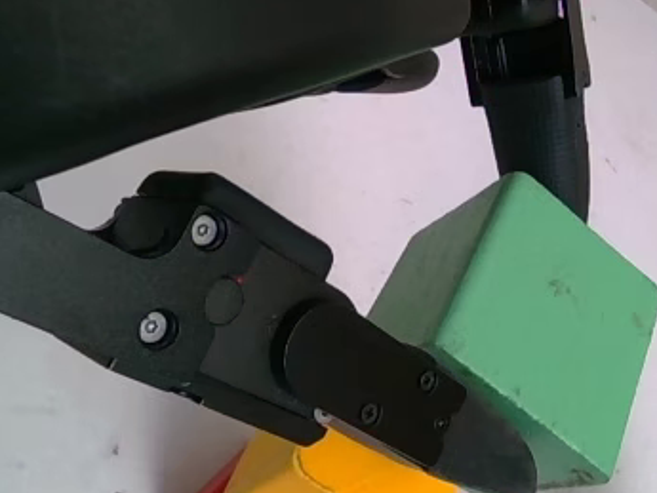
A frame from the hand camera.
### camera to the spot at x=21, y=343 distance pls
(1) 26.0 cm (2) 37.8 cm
1

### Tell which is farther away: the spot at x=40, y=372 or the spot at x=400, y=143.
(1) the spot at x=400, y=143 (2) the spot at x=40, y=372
1

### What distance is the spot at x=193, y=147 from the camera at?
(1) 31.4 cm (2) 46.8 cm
1

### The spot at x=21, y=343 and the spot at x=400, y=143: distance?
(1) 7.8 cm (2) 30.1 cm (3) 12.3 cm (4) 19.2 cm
4

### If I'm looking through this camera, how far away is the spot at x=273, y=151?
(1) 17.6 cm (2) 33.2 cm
2

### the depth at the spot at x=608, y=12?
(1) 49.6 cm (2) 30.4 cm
1

